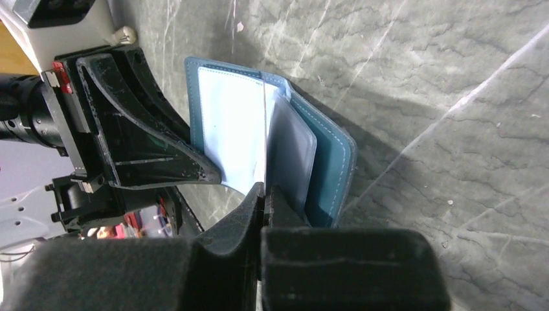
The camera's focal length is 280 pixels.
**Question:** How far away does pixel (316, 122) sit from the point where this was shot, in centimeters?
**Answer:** 12.7

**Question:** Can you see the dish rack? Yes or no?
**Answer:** No.

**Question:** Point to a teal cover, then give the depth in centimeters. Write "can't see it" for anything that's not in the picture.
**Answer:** (333, 168), 12.0 centimetres

